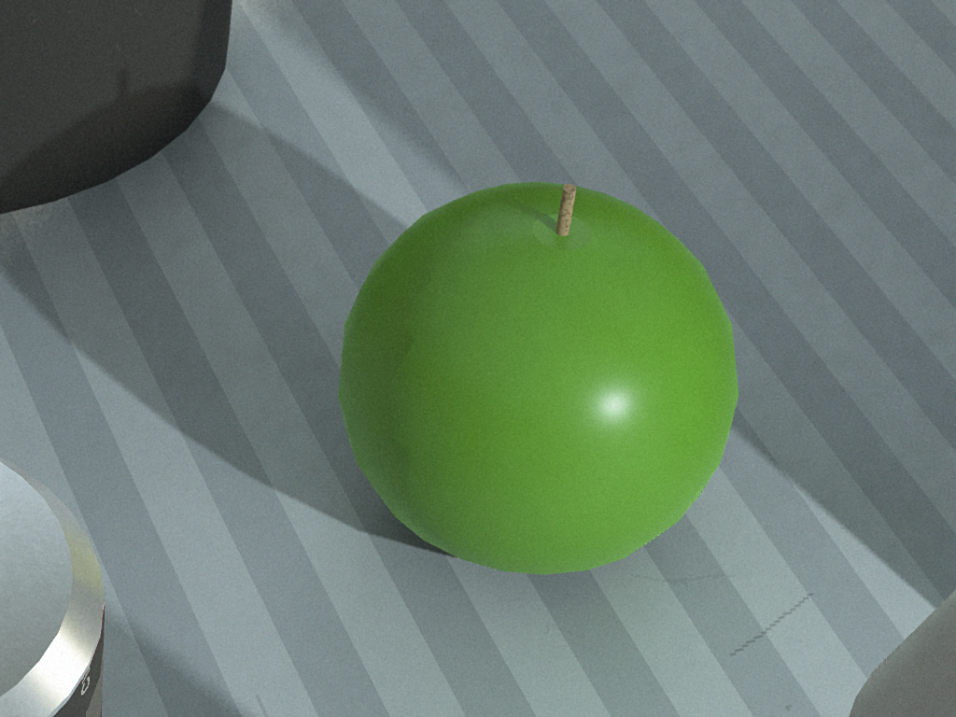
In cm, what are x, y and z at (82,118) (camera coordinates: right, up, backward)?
(-8.9, 5.4, -57.7)

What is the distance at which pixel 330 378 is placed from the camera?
1.805 ft

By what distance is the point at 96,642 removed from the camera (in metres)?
0.324

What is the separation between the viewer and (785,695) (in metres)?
0.493

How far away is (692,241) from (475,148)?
59mm

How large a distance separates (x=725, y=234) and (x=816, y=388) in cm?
5.6

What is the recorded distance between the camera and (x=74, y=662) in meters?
0.319

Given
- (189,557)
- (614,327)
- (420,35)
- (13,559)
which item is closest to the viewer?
(13,559)

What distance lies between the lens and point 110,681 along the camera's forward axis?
477 millimetres

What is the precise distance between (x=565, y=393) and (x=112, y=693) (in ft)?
0.330

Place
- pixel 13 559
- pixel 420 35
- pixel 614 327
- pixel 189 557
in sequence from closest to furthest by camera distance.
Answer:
pixel 13 559, pixel 614 327, pixel 189 557, pixel 420 35

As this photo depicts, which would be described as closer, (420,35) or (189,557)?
(189,557)

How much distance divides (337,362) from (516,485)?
0.316ft

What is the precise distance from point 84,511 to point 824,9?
0.908 feet

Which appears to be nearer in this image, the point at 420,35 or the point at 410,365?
the point at 410,365

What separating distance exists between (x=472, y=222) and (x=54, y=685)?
7.35 inches

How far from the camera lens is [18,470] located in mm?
343

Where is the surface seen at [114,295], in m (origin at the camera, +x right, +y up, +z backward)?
(-0.080, 0.014, -0.563)

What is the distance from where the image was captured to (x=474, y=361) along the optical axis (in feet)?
1.528

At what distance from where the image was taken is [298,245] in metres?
0.585

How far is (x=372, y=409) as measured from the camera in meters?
0.480

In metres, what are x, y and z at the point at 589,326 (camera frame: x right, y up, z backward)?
(0.020, 0.006, -0.467)
